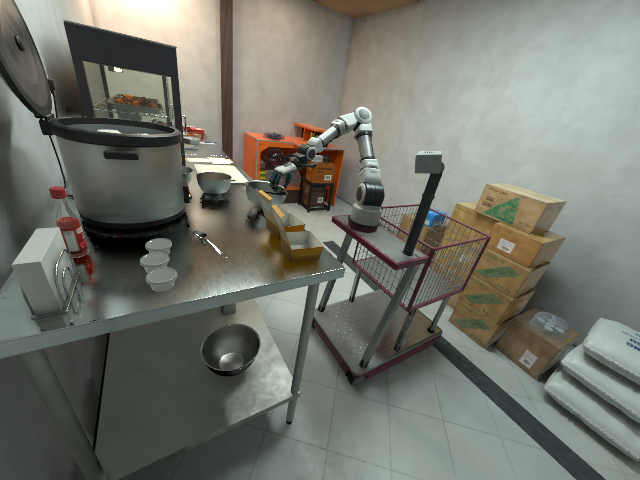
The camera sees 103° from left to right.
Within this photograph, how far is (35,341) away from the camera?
19.12 inches

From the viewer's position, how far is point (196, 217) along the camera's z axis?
100.4 cm

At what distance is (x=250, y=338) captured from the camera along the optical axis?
1.287 meters

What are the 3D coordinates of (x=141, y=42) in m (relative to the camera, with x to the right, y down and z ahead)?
(-0.844, -0.934, 1.214)

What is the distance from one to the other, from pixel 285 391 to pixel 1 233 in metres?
1.082

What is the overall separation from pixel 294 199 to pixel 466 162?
2341mm

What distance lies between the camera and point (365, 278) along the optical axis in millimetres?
2489

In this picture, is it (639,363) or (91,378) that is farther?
(639,363)

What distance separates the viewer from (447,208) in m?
2.889

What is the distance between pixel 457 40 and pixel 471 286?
2464mm

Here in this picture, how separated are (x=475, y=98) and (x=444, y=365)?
8.070 ft

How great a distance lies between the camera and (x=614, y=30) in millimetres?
1732

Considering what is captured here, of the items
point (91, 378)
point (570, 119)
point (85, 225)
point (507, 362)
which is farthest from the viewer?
point (570, 119)

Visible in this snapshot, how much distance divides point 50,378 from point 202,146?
199.4 centimetres

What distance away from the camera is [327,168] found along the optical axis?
3.574 metres

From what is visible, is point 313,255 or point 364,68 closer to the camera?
point 313,255

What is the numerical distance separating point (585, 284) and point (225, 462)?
2.699 metres

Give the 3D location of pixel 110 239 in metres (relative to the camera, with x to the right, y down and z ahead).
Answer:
(-0.640, -0.002, 0.785)

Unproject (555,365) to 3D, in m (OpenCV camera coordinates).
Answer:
(1.727, 0.920, 1.882)

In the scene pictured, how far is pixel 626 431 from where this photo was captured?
4.439ft

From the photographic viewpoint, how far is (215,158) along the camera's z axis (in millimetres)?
1882

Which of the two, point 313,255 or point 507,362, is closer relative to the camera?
point 313,255

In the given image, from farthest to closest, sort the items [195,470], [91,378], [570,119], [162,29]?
[162,29], [570,119], [91,378], [195,470]
